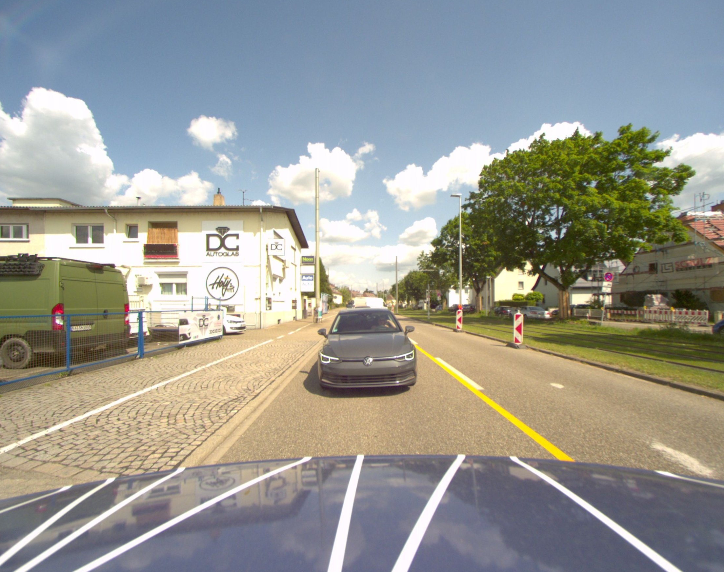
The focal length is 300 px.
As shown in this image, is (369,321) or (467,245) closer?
(369,321)

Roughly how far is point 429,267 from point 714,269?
37.2m

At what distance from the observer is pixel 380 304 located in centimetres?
3919

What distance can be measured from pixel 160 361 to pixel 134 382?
263 cm

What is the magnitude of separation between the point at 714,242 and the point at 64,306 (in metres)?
40.6

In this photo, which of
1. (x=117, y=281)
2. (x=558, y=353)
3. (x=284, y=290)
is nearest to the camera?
(x=117, y=281)

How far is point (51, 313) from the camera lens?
21.5 ft

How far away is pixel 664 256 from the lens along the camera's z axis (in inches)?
1144

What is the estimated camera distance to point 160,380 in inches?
245

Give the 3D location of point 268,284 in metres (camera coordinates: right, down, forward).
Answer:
(-5.68, -0.04, 18.22)

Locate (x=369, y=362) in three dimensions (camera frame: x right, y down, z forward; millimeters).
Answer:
(120, 1257, 4782)

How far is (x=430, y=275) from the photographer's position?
5931cm

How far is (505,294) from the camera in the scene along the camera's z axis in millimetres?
59750

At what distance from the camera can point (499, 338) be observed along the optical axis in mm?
13286

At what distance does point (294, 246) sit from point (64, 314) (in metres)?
19.6

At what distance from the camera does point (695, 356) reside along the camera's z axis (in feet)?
30.1

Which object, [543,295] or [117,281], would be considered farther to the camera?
[543,295]

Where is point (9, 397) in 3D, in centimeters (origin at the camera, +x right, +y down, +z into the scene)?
(-617, 196, 509)

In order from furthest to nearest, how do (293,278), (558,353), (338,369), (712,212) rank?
(712,212) → (293,278) → (558,353) → (338,369)

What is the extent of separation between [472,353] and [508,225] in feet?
54.1

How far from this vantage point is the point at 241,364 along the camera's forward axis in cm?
802

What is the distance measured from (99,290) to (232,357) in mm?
3753

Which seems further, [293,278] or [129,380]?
[293,278]
